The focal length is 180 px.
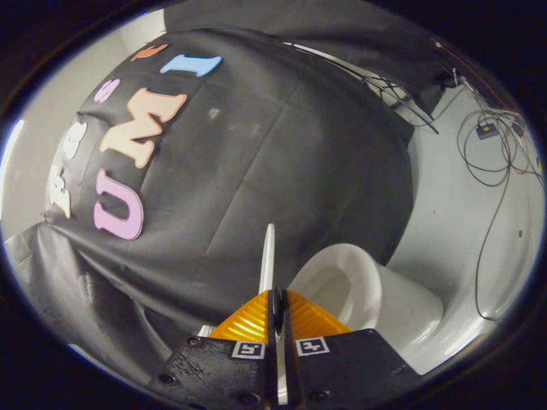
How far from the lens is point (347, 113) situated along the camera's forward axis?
516 mm

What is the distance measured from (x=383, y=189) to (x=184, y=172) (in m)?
0.654

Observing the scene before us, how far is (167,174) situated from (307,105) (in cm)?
52.6

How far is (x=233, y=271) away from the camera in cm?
56.0

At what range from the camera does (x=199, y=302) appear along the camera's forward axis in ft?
1.849

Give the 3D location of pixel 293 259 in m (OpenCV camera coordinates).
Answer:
(0.063, 0.198, 0.552)

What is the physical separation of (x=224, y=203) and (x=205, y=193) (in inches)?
2.82

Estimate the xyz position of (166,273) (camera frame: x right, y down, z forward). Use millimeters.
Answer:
(-422, 301, 580)

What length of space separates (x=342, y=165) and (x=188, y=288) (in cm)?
73.2

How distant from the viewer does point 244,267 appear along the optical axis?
557 millimetres

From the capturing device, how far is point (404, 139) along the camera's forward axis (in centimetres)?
61.8

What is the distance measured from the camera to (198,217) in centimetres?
54.5

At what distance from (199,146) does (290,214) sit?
377 mm

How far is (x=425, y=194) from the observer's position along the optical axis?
1.602ft

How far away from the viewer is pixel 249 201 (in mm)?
532

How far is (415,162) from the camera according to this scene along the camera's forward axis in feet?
1.977

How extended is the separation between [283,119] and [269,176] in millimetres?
212

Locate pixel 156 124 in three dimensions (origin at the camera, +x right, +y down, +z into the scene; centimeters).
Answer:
(-43.4, -34.4, 50.9)
